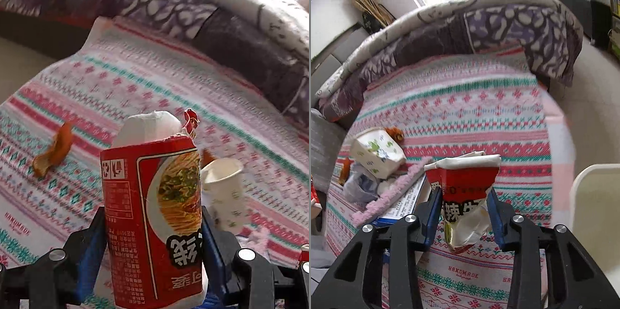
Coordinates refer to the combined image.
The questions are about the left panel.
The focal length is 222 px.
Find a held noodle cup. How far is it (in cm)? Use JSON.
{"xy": [156, 218], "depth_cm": 8.9}
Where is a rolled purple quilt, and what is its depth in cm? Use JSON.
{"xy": [228, 14], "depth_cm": 44.9}
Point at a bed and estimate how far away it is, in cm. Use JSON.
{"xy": [156, 71], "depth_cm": 38.7}
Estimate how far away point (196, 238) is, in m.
0.09
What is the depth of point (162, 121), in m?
0.10
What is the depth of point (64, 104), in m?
0.32
